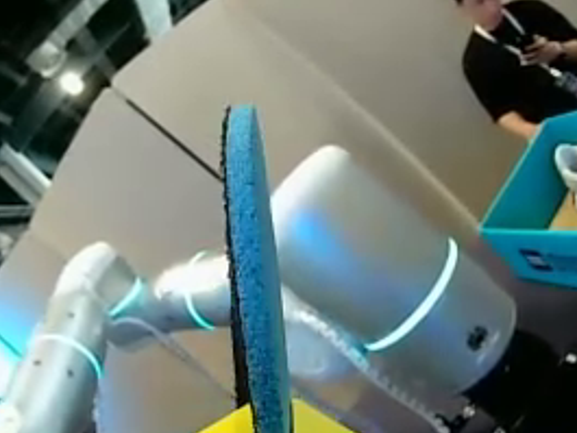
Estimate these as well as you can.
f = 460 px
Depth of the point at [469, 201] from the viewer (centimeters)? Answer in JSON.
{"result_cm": 203}
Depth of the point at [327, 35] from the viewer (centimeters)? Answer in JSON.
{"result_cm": 187}
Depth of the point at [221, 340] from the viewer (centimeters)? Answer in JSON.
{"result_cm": 192}
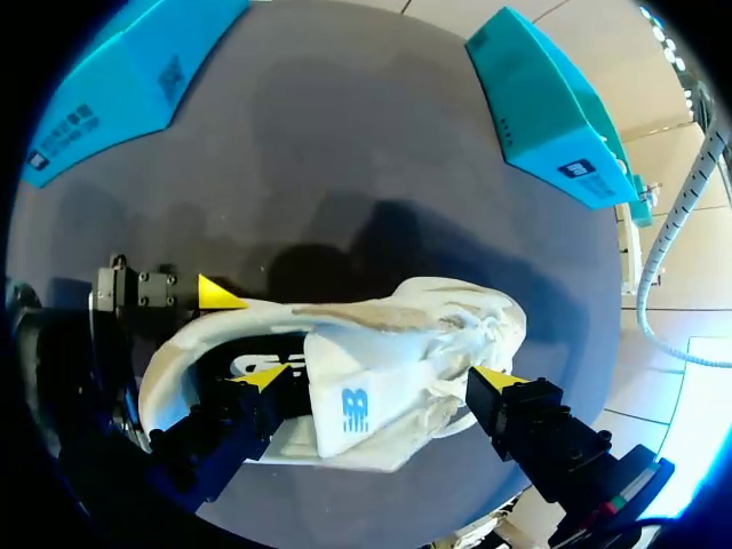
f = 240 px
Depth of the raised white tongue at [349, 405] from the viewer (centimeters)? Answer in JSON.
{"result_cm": 9}
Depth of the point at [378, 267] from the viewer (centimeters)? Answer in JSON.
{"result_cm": 20}
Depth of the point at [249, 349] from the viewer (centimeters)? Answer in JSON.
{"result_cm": 13}
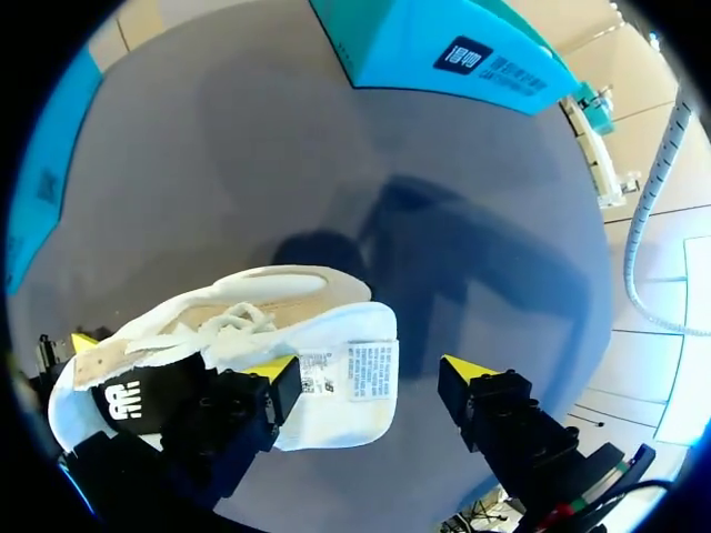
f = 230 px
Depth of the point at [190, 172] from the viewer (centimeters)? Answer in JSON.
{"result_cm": 14}
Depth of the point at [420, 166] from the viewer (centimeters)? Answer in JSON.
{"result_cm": 21}
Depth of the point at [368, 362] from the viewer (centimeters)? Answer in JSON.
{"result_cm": 11}
